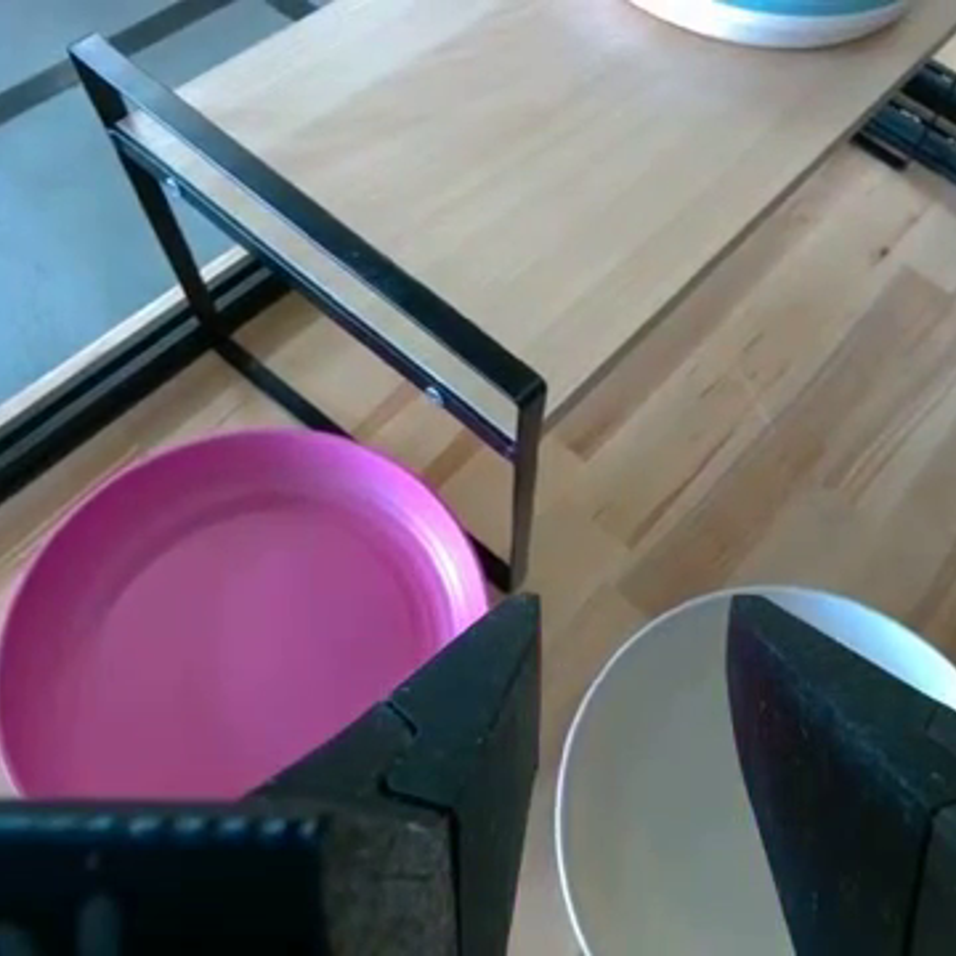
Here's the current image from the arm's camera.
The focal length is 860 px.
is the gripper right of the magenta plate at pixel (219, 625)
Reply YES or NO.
YES.
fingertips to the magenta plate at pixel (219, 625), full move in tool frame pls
0.163 m to the left, 0.129 m down and 0.234 m forward.
